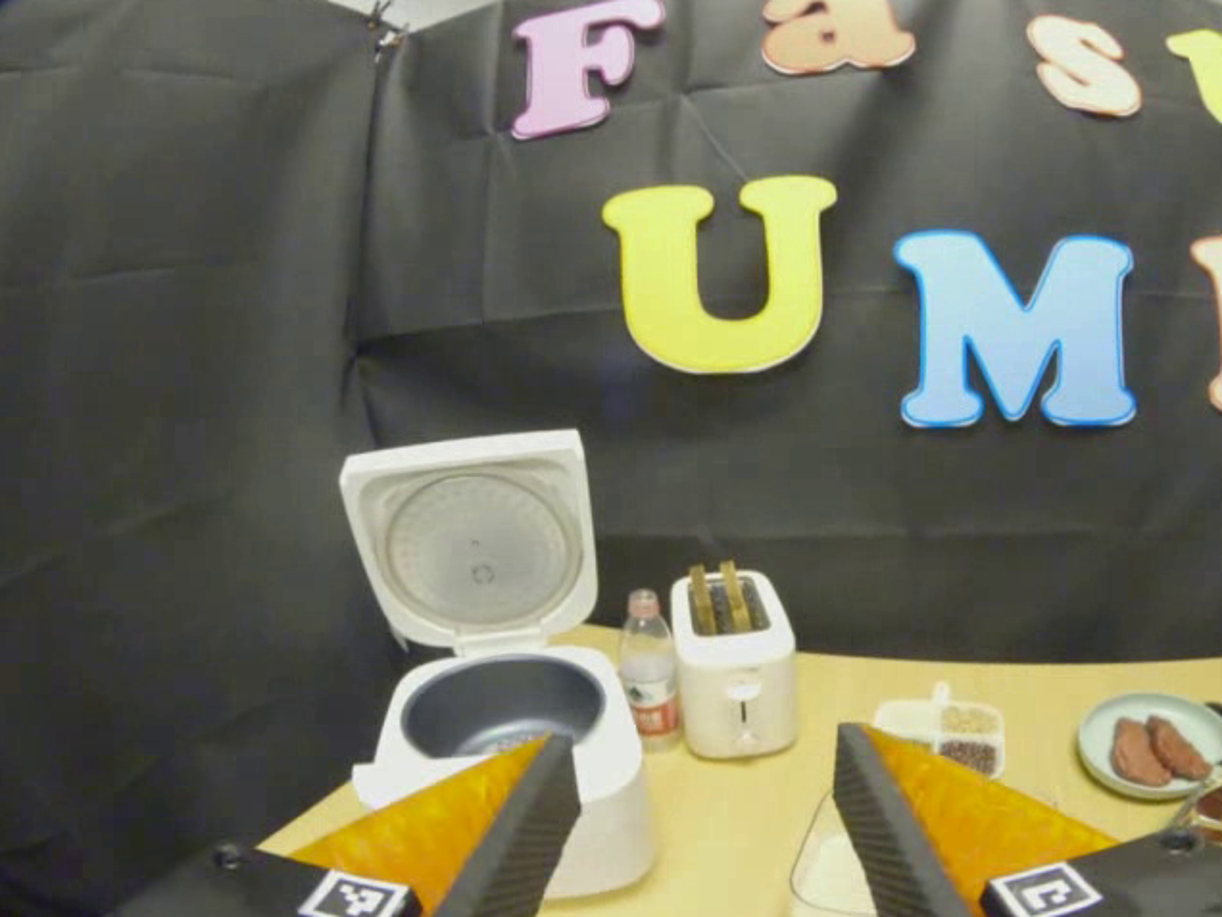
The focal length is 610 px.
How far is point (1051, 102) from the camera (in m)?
0.66
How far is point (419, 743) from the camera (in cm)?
50.9
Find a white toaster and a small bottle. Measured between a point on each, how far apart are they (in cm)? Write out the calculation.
White toaster: at (734, 654), depth ≈ 63.1 cm
Small bottle: at (648, 666), depth ≈ 66.2 cm
Gap across the image ≈ 10.0 cm
Depth gap = 66.2 - 63.1 = 3.1 cm
Straight-line distance = √(gap across the image² + depth gap²) = √(10.0² + 3.1²) = 10.5 cm
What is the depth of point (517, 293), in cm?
97.1
